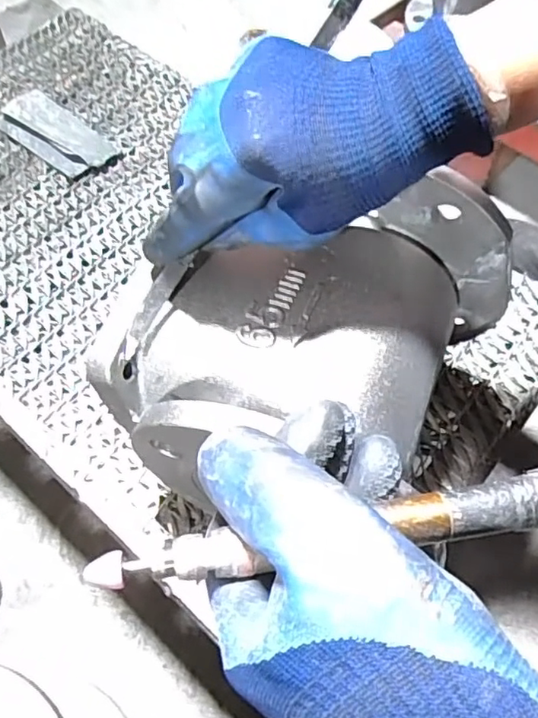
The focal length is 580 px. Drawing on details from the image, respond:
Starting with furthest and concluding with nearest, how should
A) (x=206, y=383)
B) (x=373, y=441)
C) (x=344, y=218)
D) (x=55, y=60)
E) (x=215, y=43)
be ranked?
(x=215, y=43) > (x=55, y=60) > (x=206, y=383) > (x=344, y=218) > (x=373, y=441)

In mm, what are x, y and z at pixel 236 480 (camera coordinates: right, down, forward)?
(-10, 36, 172)

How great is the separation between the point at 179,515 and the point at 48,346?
0.19m

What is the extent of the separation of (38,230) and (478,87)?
42.9 cm

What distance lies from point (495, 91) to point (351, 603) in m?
0.21

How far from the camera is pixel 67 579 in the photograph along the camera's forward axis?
1.891ft

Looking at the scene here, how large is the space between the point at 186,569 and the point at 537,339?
0.41m

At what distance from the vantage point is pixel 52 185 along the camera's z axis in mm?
573

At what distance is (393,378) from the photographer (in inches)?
12.03

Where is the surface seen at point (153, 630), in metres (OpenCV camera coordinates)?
(-0.111, 0.261, 0.556)

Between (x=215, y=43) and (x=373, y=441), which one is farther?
(x=215, y=43)

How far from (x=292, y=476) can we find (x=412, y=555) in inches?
1.52

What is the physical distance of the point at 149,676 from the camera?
0.53 m

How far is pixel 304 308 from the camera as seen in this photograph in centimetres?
31.9

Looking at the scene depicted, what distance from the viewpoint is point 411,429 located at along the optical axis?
31.5cm

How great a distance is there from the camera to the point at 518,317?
49.7 cm

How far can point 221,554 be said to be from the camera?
177 mm

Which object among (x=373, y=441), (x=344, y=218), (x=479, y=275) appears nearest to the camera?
(x=373, y=441)

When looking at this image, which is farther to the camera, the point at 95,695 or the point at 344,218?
the point at 95,695

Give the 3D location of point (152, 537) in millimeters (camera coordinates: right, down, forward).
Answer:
(-81, 124, 404)

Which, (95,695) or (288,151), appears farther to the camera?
(95,695)

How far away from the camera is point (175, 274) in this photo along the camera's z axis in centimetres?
31.4

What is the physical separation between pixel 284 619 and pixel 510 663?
5.5 cm
